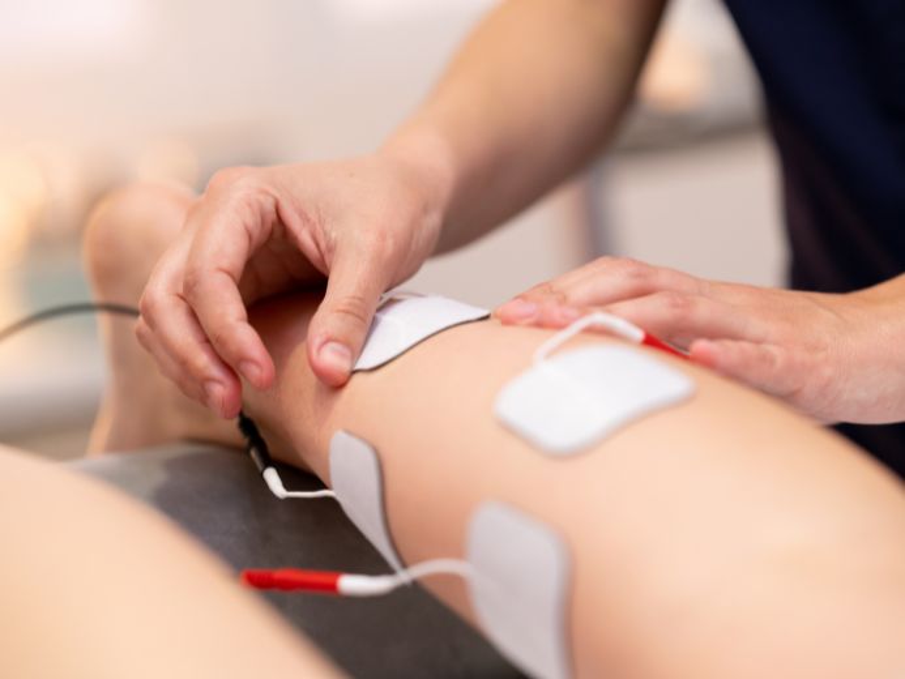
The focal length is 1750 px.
Q: Q: distance between the white lead wire at (401, 577) and the white cable connector at (286, 494) (centimeters)?
A: 11.1
Q: How wide does the white lead wire at (401, 577) measure (centimeters)?
A: 0.5
